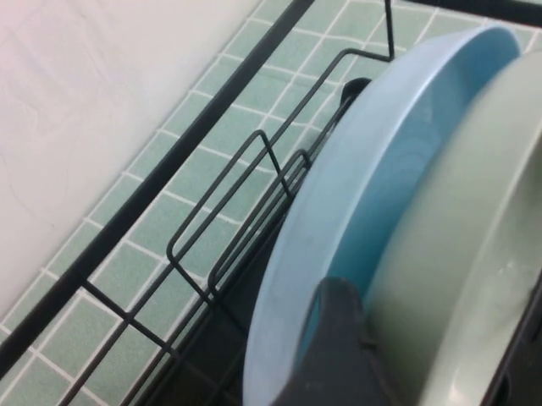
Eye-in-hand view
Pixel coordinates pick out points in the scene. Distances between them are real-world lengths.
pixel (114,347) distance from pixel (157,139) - 17.7 centimetres
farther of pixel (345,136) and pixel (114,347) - pixel (114,347)
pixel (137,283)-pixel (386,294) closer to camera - pixel (386,294)
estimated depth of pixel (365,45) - 41.9 centimetres
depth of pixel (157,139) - 43.4 centimetres
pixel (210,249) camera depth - 36.1 centimetres
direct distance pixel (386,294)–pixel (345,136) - 4.9 centimetres
